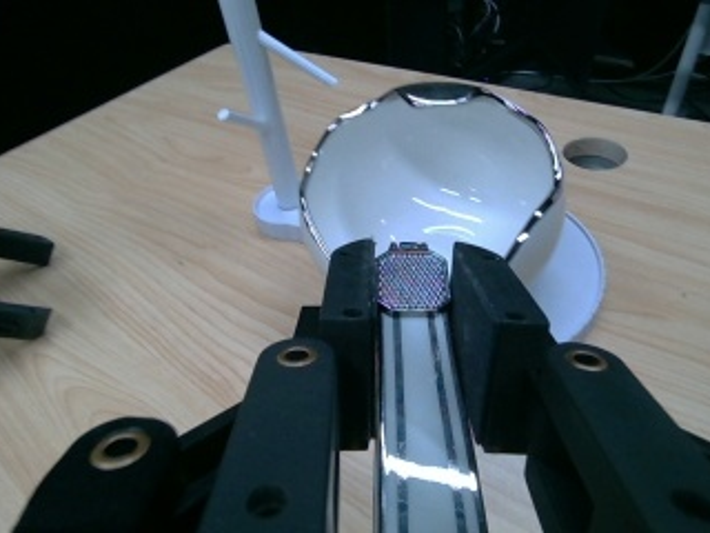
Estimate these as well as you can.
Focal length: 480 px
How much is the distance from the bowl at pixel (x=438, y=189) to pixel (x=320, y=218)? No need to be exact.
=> 81 mm.
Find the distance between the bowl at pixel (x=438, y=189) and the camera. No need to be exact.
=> 305 mm.
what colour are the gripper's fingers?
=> black
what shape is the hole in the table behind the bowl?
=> round
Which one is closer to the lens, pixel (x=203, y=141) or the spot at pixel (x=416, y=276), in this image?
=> The spot at pixel (x=416, y=276).
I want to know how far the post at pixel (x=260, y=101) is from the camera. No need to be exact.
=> 311 mm.
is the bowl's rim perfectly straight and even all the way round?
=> no, the bowl's rim is wavy.
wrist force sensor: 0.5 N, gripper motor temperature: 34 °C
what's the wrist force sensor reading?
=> 0.5 N
